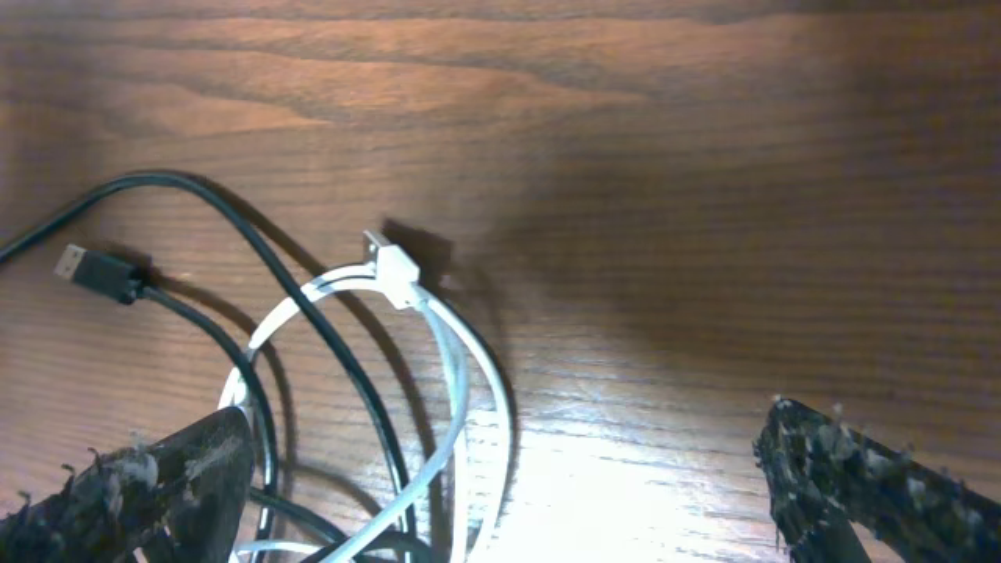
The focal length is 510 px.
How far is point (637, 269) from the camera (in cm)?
13.9
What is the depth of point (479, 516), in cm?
15.0
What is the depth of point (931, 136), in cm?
11.9
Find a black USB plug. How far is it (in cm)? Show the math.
Position in the image: (96, 271)
Edges: (94, 289), (108, 255)
Size in the image = √((108 − 94)² + (289 − 255)²) = 37 px
True size ≈ 1.4 cm
Depth = focal length × true size / size in the image = 510 × 1.4 / 37 = 19.3 cm
